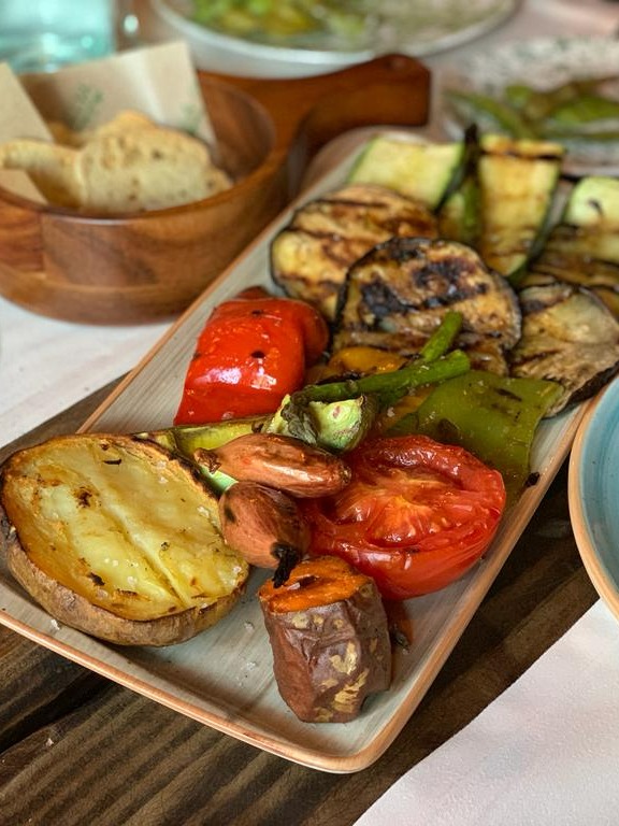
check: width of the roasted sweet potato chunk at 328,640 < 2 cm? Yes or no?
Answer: no
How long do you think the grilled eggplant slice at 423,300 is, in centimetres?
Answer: 7.3 cm
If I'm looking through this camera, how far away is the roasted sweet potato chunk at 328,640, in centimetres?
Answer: 50.0 cm
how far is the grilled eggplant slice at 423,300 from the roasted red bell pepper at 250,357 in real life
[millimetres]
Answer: 90 mm
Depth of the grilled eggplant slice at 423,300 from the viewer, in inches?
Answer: 25.9 in
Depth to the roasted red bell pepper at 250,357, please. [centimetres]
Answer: 60.8 cm
